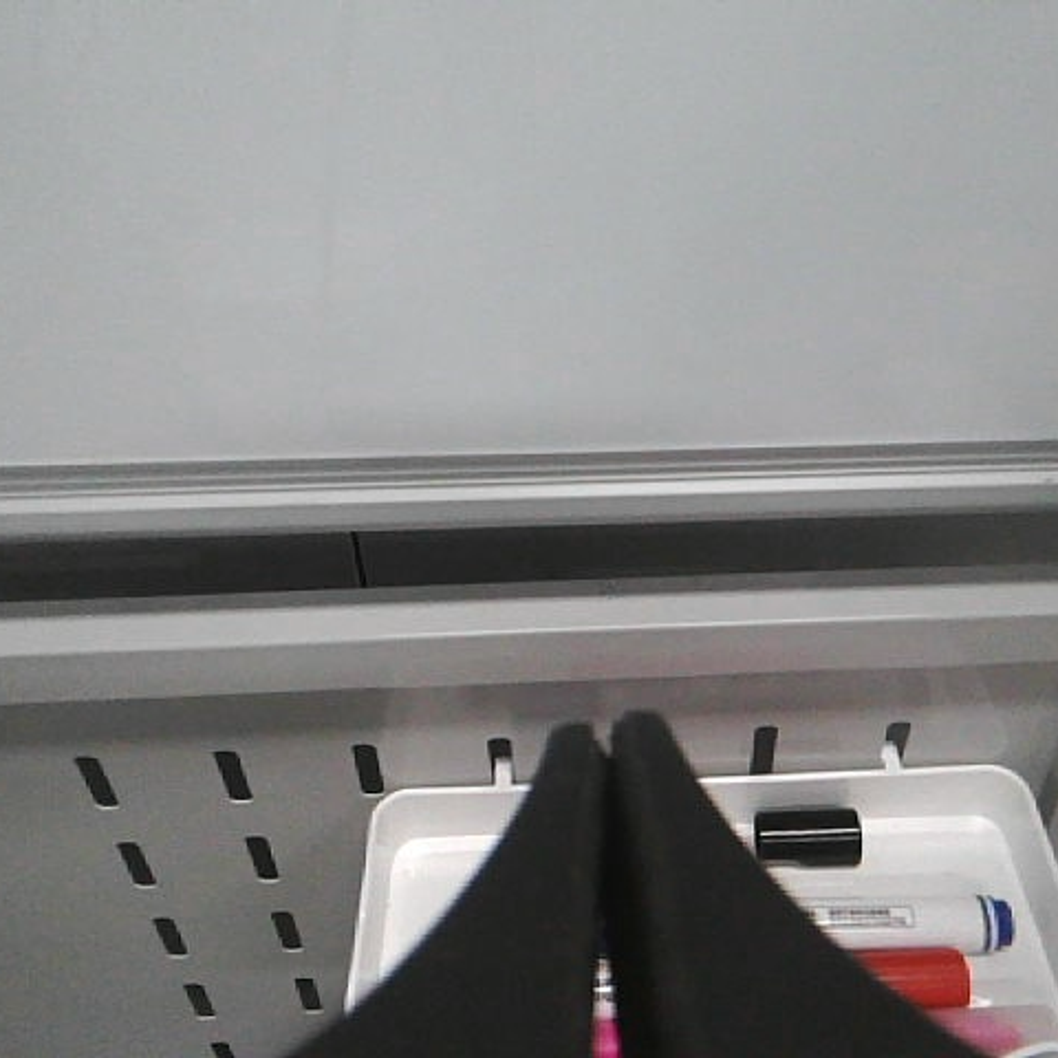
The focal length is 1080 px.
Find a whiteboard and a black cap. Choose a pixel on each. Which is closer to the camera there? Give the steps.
Whiteboard: at (563, 219), depth ≈ 21.4 cm
Black cap: at (810, 838), depth ≈ 33.1 cm
Compare the depths: 21.4 < 33.1
Answer: whiteboard
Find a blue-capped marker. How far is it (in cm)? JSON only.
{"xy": [904, 920], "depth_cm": 31.3}
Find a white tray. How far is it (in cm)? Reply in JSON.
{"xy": [959, 787], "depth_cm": 33.9}
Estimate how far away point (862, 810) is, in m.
0.341
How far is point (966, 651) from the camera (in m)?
0.296
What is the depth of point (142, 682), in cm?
28.6
